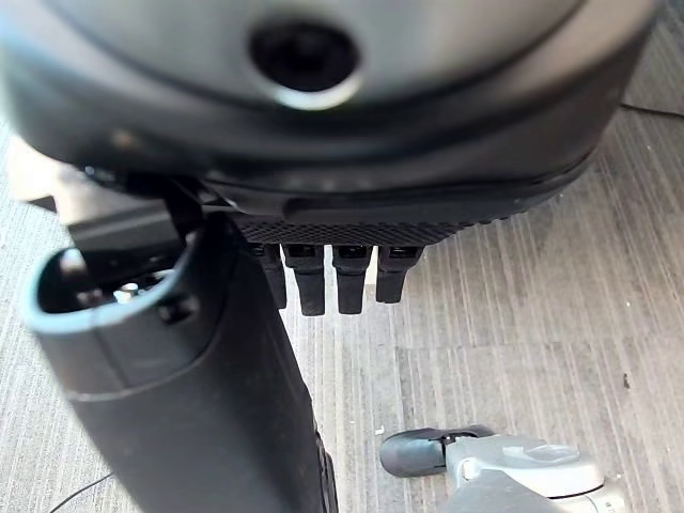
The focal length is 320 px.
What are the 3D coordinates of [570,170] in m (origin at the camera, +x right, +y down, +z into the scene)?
(0.046, -0.019, 0.065)

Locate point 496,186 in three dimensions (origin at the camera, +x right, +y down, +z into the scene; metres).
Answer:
(0.030, -0.016, 0.063)

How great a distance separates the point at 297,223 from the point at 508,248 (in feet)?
2.14

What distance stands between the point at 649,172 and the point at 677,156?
0.07 meters

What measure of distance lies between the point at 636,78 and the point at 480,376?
28.76 inches

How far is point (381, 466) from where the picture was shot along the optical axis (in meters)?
0.57

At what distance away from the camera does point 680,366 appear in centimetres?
53.9

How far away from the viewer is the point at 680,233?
23.34 inches

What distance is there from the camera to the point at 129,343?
5.0cm

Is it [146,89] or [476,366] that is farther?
[476,366]

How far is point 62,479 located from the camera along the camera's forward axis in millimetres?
598

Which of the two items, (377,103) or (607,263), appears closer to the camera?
(377,103)

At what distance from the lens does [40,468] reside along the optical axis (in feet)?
2.00

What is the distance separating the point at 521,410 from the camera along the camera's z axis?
0.56 m

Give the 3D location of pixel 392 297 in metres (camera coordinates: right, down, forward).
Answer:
(0.030, 0.018, 0.189)

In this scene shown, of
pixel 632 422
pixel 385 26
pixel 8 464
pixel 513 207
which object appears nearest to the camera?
pixel 385 26

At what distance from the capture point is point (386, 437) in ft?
1.89

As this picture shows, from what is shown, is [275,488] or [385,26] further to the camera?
[275,488]

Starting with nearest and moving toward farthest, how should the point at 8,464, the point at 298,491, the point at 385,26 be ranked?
the point at 385,26 → the point at 298,491 → the point at 8,464

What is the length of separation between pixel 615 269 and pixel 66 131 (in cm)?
77.6

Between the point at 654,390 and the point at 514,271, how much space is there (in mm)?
291

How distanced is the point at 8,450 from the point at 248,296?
0.94 m

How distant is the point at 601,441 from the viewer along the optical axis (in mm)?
534
